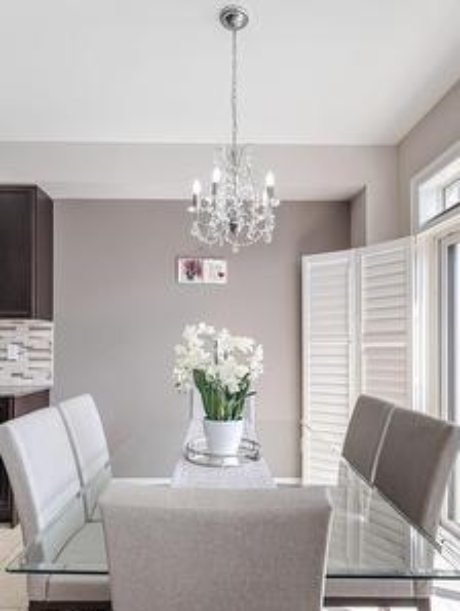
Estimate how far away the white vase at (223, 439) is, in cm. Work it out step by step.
Edge pixels: (203, 431), (243, 431)
Actual size: about 17.1 cm
Size in pixels = 243 - 203 = 40 px
Focal length: about 500 px
Distance from the camera = focal length * actual size / size in pixels = 500 * 17.1 / 40 = 213.8 cm
